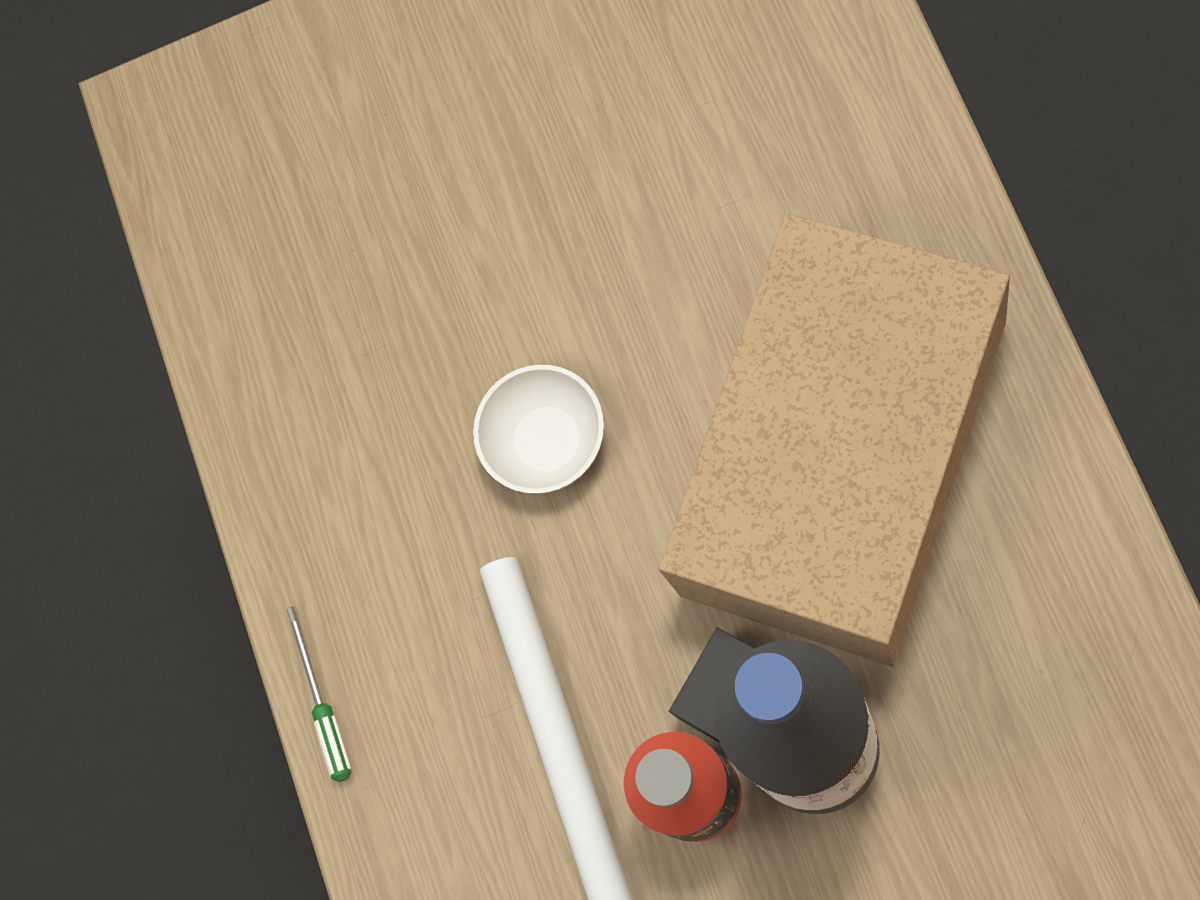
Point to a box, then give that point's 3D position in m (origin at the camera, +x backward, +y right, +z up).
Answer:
(837, 437), at (-1.081, 0.135, 0.007)

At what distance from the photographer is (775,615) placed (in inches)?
43.16

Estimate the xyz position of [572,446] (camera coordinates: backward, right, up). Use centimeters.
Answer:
(-120.3, -1.7, 0.2)

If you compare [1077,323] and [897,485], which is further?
[1077,323]

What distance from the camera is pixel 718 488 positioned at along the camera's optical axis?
1.087 metres

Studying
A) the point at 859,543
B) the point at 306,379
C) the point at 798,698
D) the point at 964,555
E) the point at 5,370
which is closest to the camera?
the point at 798,698

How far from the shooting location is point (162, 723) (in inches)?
84.13

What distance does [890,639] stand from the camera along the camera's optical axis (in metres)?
1.054

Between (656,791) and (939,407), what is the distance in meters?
0.269

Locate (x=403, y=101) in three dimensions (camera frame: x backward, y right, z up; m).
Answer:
(-1.289, -0.133, 0.236)

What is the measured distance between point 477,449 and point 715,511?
0.179 meters

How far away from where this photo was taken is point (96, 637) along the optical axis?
217.7 cm

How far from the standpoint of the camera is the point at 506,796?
1.159 metres

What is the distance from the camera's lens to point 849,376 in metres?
1.089

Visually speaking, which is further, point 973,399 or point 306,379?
point 306,379

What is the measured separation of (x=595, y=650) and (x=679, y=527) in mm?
127

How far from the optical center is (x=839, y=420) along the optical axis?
1.084 m

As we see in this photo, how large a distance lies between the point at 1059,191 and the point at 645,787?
127.7 cm
